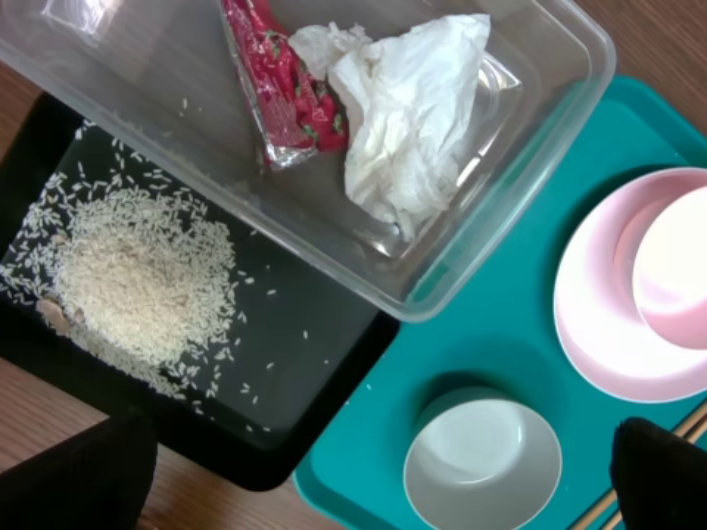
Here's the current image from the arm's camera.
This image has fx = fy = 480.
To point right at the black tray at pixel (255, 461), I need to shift 10.6 cm to the left and 23.8 cm down.
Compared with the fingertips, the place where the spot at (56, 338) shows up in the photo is higher.
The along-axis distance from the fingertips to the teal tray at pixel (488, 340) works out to 24.9 cm.
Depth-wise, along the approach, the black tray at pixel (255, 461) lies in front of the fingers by 20.5 cm.
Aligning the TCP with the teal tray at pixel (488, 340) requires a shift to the right.
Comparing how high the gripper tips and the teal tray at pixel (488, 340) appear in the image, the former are lower.
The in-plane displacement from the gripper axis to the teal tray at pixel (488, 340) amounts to 8.2 cm to the right and 15.1 cm down.
